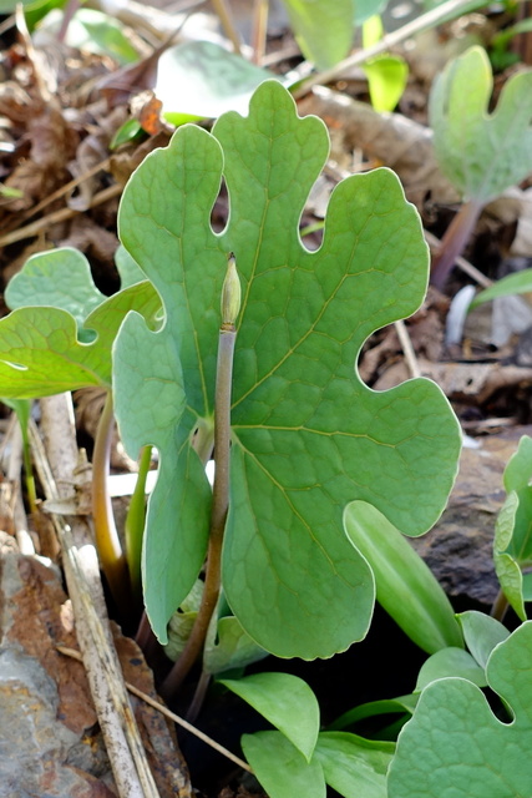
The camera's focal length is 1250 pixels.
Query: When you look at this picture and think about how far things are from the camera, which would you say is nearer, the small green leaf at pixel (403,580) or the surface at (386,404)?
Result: surface at (386,404)
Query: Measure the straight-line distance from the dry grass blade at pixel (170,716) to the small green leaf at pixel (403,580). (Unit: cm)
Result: 6.6
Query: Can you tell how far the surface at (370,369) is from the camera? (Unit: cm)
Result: 42.4
